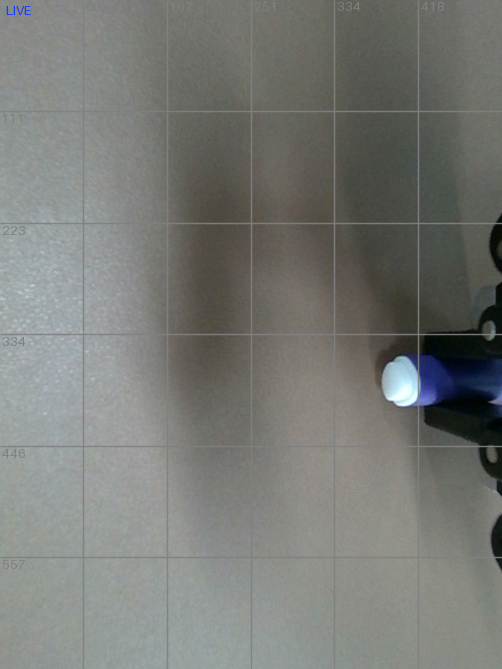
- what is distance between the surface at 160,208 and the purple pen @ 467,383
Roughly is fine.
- About 10 cm.
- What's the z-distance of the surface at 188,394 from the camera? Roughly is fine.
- It's about 13 cm away.
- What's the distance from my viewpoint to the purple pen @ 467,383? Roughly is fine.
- About 14 cm.
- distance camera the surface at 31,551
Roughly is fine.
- Depth: 12 cm.
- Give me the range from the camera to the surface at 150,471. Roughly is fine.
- About 13 cm.
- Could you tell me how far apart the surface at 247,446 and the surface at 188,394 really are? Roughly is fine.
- That's roughly 2 cm.
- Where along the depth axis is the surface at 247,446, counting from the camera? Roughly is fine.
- About 13 cm from the camera.
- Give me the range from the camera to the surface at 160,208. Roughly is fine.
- Estimated at 12 cm.
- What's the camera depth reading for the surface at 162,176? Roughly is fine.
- Close to 12 cm.
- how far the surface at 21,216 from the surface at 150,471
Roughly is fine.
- About 7 cm apart.
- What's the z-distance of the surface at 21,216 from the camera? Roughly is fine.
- It's 12 cm away.
